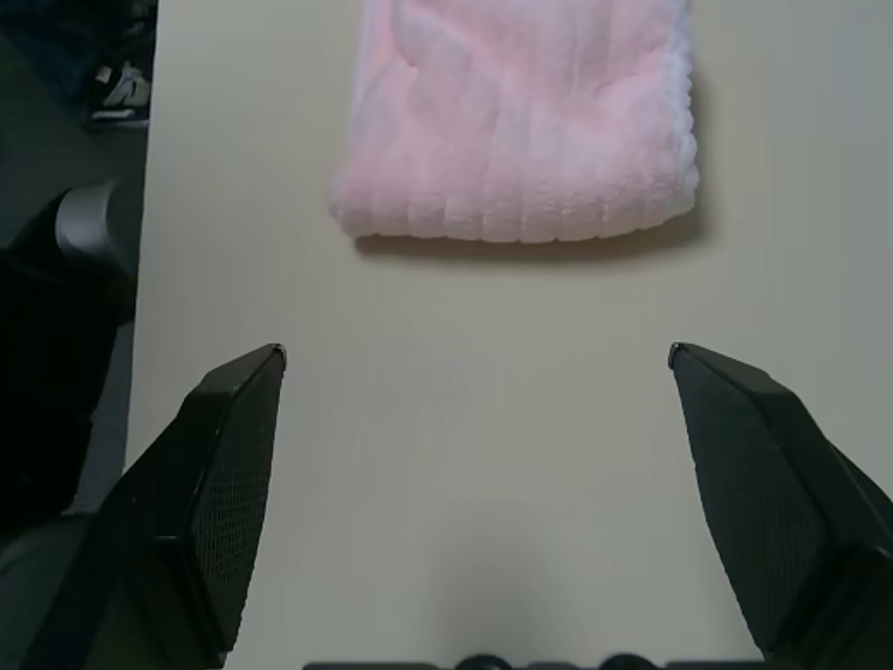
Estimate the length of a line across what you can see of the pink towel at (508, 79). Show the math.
Real span ≈ 13.3 cm
Edge pixels: (356, 79), (689, 79)
Span in pixels = 689 − 356 = 333 px
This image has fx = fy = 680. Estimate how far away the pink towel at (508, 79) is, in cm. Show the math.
Depth = focal length × real span ÷ span in pixels = 680 × 13.3 ÷ 333 = 27.2 cm
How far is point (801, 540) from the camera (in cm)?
8.1
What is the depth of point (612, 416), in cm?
21.2
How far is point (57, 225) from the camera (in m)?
0.44
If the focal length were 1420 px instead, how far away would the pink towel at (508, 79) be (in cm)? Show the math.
Depth = focal length × real span ÷ span in pixels = 1420 × 13.3 ÷ 333 = 56.7 cm
